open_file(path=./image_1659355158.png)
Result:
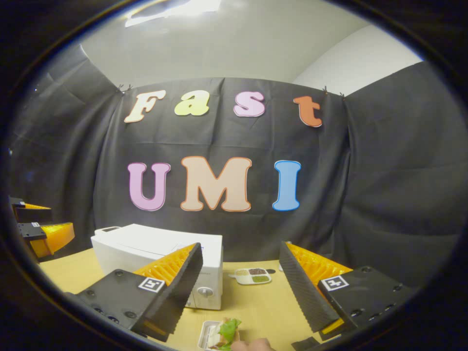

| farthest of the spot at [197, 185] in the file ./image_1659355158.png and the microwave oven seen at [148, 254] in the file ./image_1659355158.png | spot at [197, 185] in the file ./image_1659355158.png |
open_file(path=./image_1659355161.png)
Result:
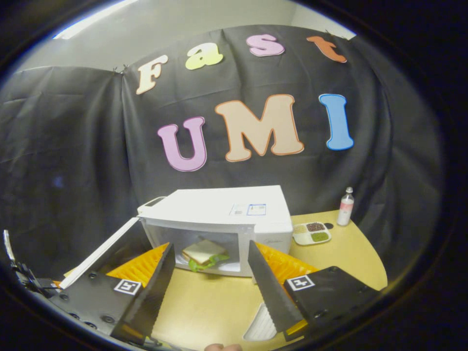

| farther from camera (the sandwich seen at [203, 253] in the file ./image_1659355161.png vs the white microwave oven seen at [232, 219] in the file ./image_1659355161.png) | sandwich |
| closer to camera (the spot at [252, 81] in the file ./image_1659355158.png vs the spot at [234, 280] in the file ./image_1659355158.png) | spot at [234, 280] in the file ./image_1659355158.png |
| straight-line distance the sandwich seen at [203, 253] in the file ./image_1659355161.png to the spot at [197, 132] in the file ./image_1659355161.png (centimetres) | 61.9 |
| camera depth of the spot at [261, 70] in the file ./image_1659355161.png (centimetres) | 60.9 |
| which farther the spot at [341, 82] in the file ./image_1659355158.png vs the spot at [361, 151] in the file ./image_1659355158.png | spot at [341, 82] in the file ./image_1659355158.png |
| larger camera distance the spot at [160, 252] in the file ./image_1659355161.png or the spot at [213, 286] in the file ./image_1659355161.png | spot at [213, 286] in the file ./image_1659355161.png |
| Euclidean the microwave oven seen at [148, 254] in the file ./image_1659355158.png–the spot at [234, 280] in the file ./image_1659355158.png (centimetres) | 41.2 |
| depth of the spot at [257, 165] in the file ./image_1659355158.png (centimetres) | 84.2 |
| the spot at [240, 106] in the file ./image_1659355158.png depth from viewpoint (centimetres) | 89.8 |
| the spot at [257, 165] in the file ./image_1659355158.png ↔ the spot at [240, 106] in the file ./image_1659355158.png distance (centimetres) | 44.3 |
